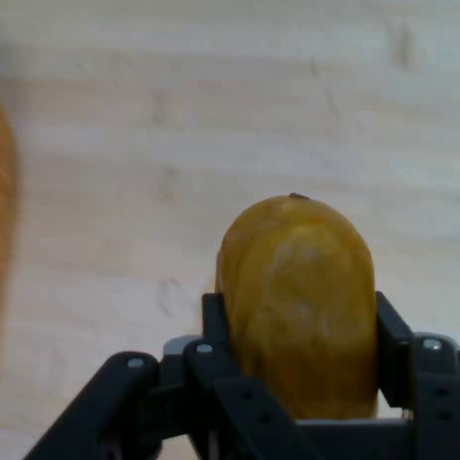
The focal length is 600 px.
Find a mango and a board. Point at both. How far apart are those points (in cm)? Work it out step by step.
Mango: pixel (297, 302), depth ≈ 15.3 cm
Board: pixel (191, 133), depth ≈ 37.4 cm
Offset in the image plane ≈ 8.0 cm
Depth offset = 37.4 - 15.3 = 22.1 cm
Total distance = √(offset in the image plane² + depth offset²) = √(8.0² + 22.1²) = 23.5 cm
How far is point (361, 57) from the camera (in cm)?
36.4
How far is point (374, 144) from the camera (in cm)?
35.1
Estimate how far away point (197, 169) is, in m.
0.368
